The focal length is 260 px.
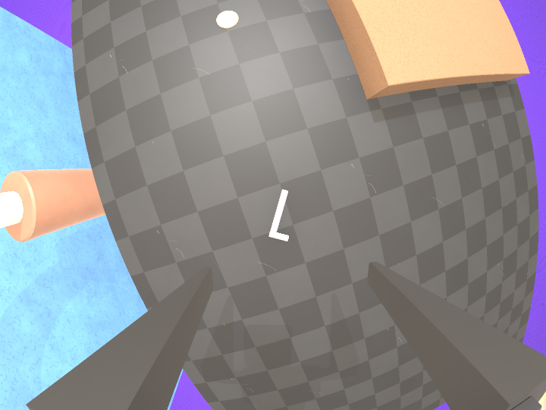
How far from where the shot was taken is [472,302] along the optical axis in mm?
272

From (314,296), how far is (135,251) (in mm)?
193

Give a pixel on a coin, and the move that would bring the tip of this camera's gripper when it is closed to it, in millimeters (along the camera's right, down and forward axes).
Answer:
(227, 19), offset (-56, -228, 70)

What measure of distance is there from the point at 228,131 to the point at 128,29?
0.175m

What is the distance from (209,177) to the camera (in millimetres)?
233

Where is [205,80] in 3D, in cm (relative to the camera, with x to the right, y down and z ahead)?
(-6.4, -11.8, 22.0)

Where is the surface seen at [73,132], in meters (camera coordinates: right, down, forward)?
(-0.539, -0.195, 0.527)

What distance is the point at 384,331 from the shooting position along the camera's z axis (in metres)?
0.266

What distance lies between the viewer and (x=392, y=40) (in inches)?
6.93

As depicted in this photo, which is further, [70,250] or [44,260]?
[70,250]

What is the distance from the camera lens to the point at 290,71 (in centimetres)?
22.3

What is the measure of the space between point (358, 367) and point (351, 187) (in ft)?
0.756

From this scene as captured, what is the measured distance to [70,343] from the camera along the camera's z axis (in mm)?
328

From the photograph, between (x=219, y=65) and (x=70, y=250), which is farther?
(x=70, y=250)

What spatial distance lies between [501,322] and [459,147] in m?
0.326

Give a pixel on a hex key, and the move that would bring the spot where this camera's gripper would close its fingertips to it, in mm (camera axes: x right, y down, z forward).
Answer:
(277, 218), offset (-6, -28, 95)

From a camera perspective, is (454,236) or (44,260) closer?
(454,236)

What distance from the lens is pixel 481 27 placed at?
0.175 m

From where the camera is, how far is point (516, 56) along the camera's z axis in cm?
18.1
